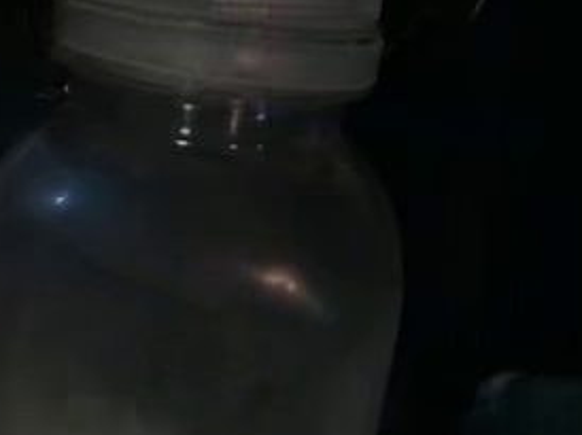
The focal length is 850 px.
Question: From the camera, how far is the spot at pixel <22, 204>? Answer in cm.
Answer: 10 centimetres

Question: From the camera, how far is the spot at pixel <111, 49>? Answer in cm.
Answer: 8 centimetres

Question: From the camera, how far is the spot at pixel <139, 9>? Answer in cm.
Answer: 8 centimetres

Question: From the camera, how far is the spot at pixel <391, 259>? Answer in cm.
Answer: 11 centimetres

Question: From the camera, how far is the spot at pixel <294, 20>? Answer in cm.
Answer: 8 centimetres

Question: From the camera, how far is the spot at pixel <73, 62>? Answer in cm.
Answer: 9 centimetres

